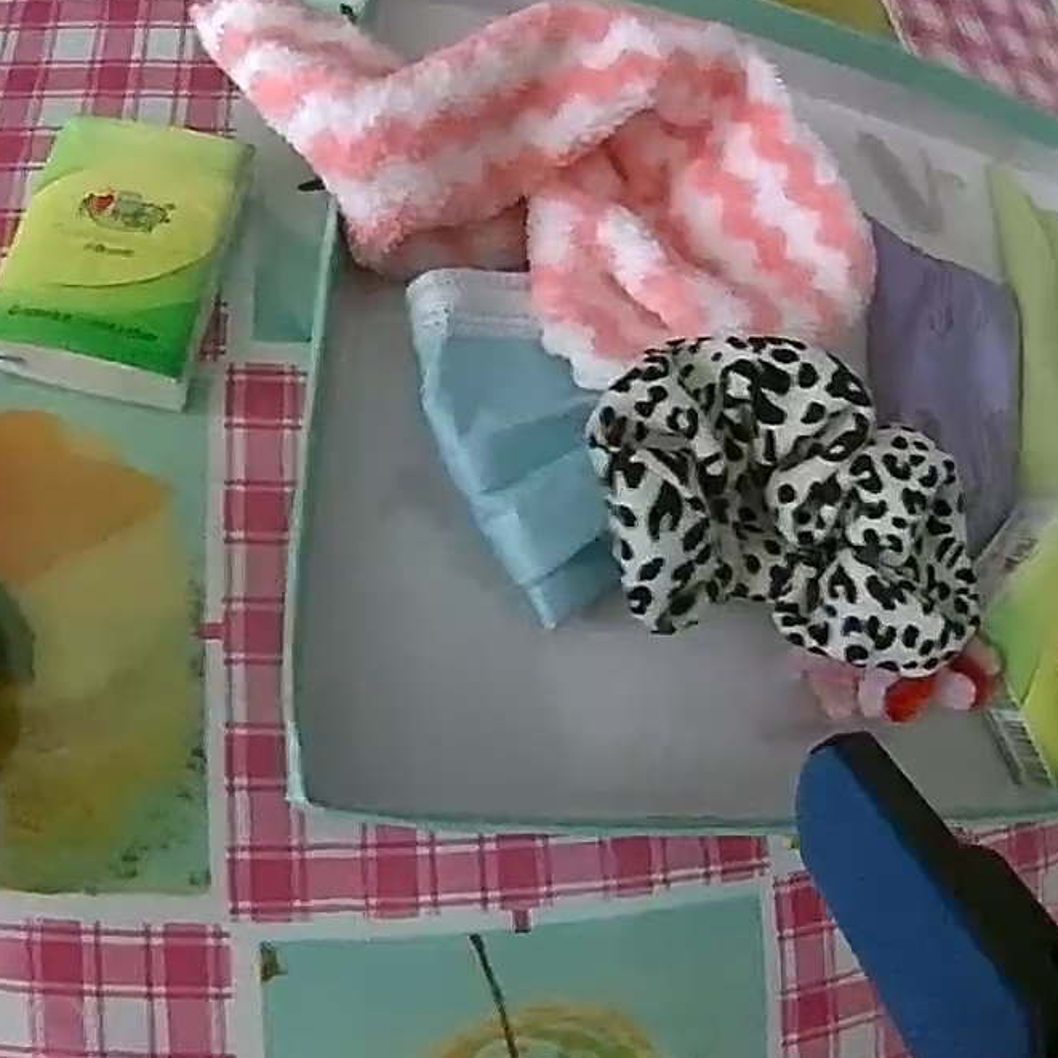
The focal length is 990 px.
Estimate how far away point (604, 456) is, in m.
0.18
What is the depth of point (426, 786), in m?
0.20
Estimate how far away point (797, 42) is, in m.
0.27
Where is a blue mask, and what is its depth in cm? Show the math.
Position in the image: (501, 399)
Endpoints: (434, 272), (605, 595)
Size in the image = √((605 - 434)² + (595 - 272)²) = 365 px
True size ≈ 7.8 cm
Distance = focal length × true size / size in the image = 990 × 7.8 / 365 = 21.2 cm
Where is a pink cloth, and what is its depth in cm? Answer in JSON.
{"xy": [626, 154], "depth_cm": 22.6}
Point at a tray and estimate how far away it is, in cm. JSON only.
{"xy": [431, 703], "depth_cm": 20.3}
